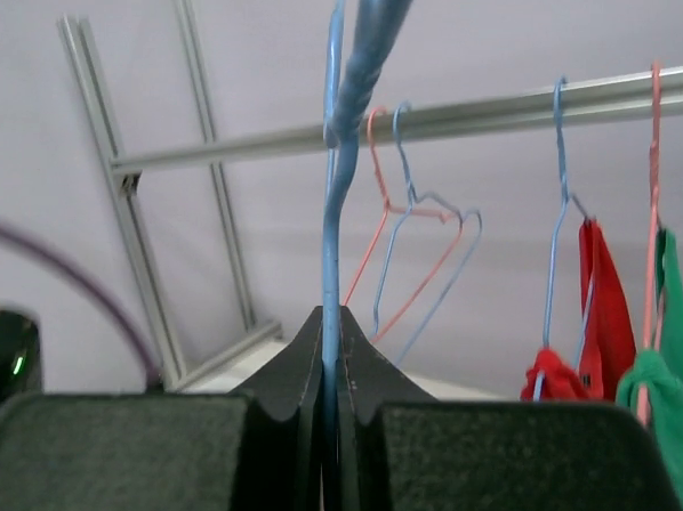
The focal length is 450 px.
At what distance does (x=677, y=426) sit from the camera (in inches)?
9.79

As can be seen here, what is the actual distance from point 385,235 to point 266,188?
314 mm

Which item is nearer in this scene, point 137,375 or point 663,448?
point 663,448

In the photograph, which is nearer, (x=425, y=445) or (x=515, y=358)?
(x=425, y=445)

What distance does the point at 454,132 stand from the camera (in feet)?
1.367

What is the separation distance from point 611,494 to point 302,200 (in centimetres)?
94.7

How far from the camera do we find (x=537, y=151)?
0.656 meters

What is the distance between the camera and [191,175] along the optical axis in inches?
40.45

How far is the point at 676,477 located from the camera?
10.01 inches

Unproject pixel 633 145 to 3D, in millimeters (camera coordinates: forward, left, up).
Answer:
(583, -379, 143)

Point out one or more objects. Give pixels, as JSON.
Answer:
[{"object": "blue wire", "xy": [332, 215]}]

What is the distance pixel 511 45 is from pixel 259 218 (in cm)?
64.0

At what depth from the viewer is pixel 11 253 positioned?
729 mm

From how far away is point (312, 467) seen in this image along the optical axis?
2.28 inches

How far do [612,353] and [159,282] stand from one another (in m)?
0.764

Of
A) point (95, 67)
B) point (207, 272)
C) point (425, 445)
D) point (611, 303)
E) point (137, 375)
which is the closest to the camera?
point (425, 445)

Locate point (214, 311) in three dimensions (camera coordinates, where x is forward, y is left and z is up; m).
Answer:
(1.106, 0.319, -0.142)

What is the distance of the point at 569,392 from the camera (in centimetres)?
28.6
